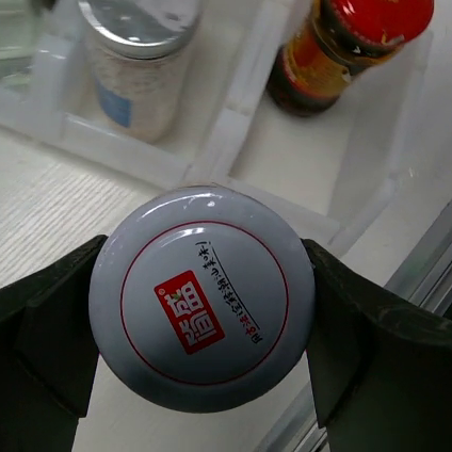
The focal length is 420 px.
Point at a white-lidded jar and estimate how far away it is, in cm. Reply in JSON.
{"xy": [203, 297], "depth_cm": 10.5}
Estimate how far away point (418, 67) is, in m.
0.306
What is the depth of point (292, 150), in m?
0.356
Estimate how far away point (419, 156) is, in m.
0.385
